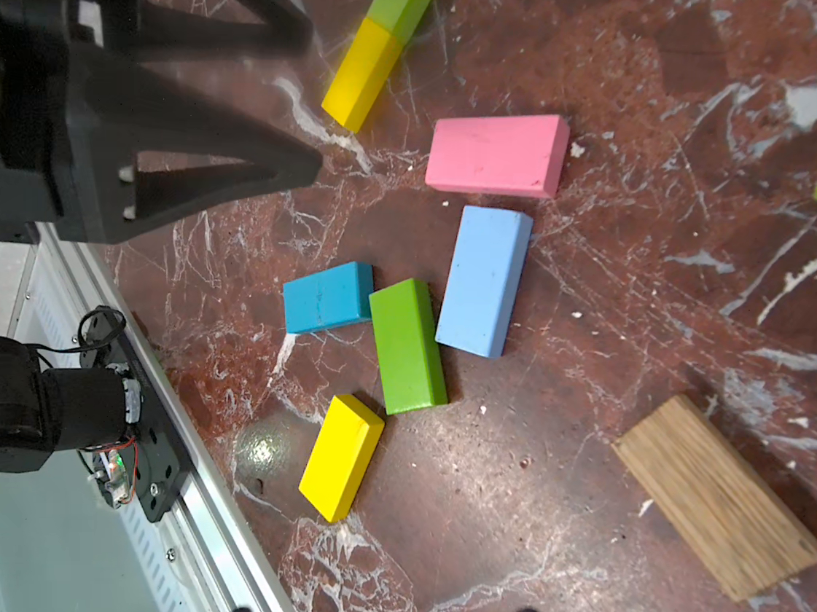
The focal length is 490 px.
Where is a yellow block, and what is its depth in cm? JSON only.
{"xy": [350, 431], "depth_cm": 26.5}
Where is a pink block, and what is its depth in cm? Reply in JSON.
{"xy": [491, 155], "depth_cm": 21.8}
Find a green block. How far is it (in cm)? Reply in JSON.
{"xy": [404, 319], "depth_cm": 24.5}
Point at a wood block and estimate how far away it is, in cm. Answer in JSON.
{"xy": [748, 538], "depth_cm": 15.9}
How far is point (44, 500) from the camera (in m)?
0.564
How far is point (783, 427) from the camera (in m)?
0.166
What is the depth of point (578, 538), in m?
0.206
